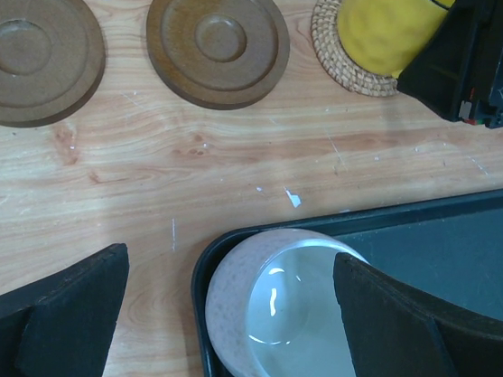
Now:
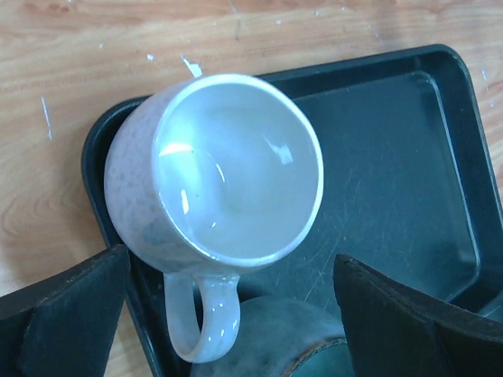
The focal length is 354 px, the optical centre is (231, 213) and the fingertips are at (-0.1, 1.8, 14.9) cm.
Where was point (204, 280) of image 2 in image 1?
out of view
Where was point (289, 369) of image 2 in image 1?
out of view
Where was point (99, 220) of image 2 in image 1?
[197, 318]
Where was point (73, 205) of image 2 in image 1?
[180, 304]
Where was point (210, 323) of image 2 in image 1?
out of view
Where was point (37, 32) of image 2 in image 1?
[177, 170]
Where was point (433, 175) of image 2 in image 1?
out of view
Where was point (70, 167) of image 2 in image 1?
[184, 273]
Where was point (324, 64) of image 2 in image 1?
[417, 202]
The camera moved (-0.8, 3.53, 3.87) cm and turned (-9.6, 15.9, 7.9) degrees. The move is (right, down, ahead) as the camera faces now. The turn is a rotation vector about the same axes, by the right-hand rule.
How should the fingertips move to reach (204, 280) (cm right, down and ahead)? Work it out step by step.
In image 1: out of view, so can't triangulate
Estimated depth ~ 14.7 cm
Right of the camera = (x - centre x) * depth / focal length = (204 - 231) * 14.7 / 354 = -1.1 cm
Down from the camera = (y - centre y) * depth / focal length = (280 - 213) * 14.7 / 354 = 2.8 cm
Offset = (right, down, depth) - fingertips = (-1.1, 2.8, 14.7) - (-0.1, 1.8, 14.9) = (-1.0, 1.0, -0.2) cm
Would the fingertips close on that exact spot? yes
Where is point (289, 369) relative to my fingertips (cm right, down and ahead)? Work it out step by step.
In image 1: out of view, so can't triangulate
Estimated depth ~ 14.7 cm
Right of the camera = (x - centre x) * depth / focal length = (289 - 231) * 14.7 / 354 = 2.4 cm
Down from the camera = (y - centre y) * depth / focal length = (369 - 213) * 14.7 / 354 = 6.5 cm
Offset = (right, down, depth) - fingertips = (2.4, 6.5, 14.7) - (-0.1, 1.8, 14.9) = (2.5, 4.7, -0.2) cm
Would the fingertips close on that exact spot? no
